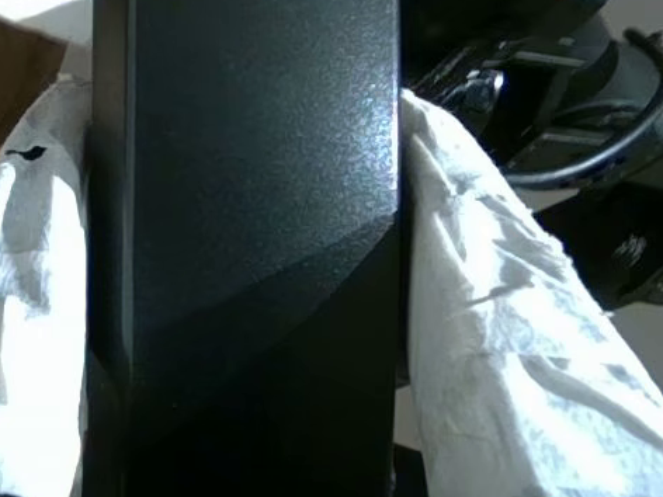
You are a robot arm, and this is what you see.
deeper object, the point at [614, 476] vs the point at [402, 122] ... The point at [402, 122].
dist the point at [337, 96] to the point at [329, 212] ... 1.2 cm.
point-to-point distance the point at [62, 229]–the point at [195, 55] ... 2.1 cm.
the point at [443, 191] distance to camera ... 9.3 cm.
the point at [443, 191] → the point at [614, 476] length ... 3.3 cm.
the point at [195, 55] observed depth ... 8.7 cm.
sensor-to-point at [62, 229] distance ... 8.2 cm.
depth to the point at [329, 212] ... 9.2 cm.
